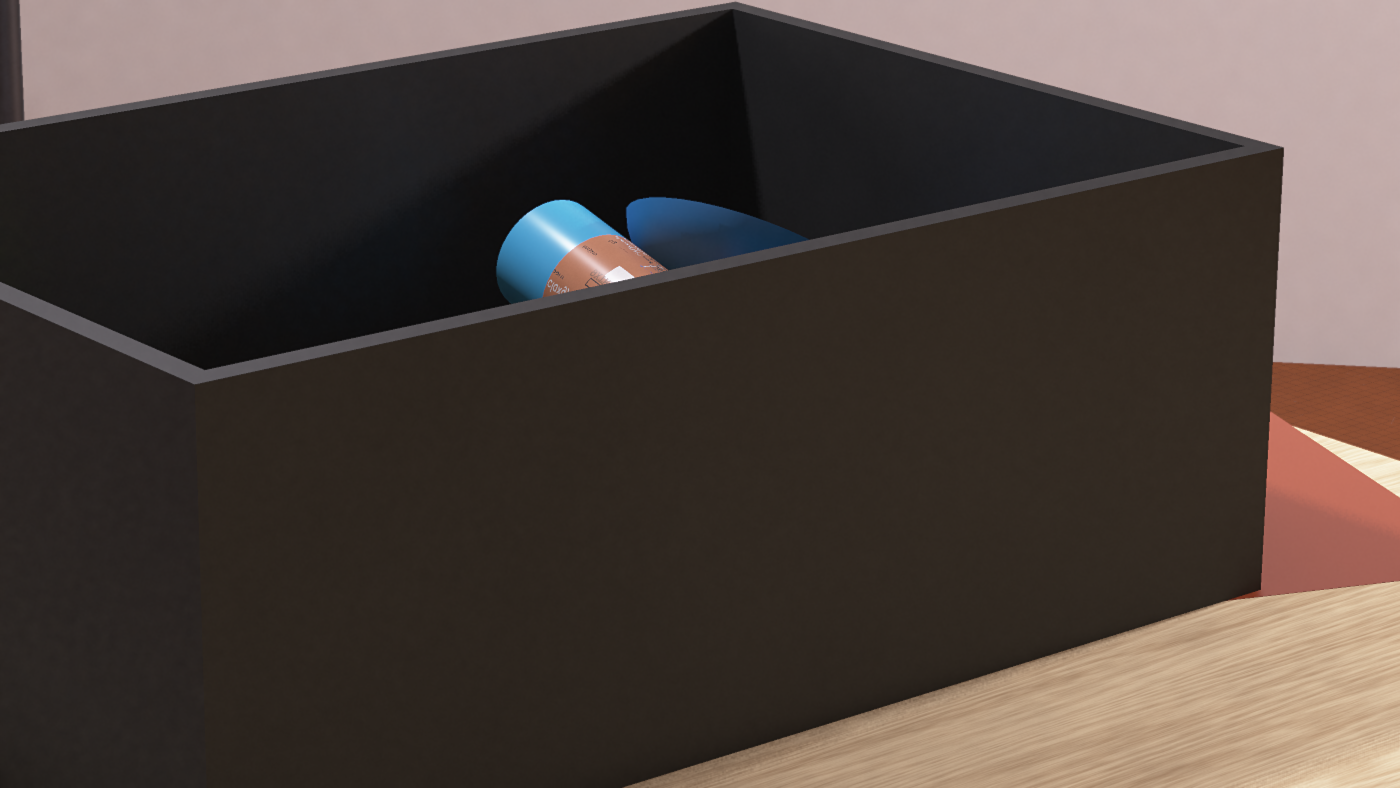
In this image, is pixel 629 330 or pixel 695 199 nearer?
pixel 629 330

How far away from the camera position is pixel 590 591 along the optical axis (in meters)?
1.726

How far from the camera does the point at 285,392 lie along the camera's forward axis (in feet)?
5.250

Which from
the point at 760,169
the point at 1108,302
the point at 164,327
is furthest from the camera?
the point at 760,169

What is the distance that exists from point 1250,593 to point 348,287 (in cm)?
47.7

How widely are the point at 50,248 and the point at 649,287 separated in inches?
15.58

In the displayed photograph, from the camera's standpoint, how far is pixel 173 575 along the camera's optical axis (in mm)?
1611

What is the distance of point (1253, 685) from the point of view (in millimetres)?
1883

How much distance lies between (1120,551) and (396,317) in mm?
413

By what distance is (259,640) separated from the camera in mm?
1621

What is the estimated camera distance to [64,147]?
6.452 ft

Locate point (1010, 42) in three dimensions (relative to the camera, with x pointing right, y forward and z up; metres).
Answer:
(0.399, 5.334, 0.452)

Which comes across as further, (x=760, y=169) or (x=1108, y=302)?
(x=760, y=169)

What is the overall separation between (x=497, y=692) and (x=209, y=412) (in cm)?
20.1

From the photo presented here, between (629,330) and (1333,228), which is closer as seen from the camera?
(629,330)

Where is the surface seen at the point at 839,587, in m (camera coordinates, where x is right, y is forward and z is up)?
(0.061, 1.818, -0.085)

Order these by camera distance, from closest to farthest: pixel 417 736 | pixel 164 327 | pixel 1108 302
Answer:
pixel 417 736 < pixel 1108 302 < pixel 164 327

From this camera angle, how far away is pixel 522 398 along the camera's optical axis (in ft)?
5.501

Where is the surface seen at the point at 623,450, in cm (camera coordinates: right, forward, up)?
(-3.2, 171.8, -2.3)

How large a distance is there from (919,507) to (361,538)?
0.304m

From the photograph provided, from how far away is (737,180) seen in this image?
2237 millimetres

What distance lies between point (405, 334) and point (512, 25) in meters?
3.811

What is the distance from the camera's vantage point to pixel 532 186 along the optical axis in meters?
2.154
